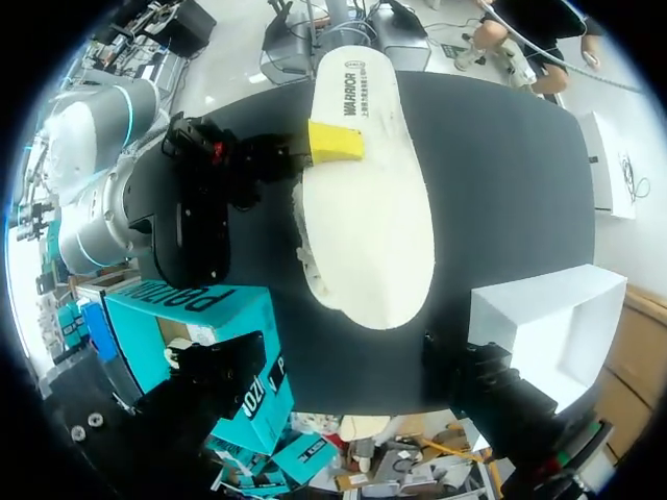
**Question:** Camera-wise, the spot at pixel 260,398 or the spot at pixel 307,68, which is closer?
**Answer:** The spot at pixel 260,398.

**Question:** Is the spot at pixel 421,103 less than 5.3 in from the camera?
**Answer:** No.

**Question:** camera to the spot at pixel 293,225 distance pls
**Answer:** About 13.3 in.

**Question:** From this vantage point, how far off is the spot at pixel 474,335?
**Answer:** About 11.9 in.

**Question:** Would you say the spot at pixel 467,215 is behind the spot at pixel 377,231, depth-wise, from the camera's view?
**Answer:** Yes.

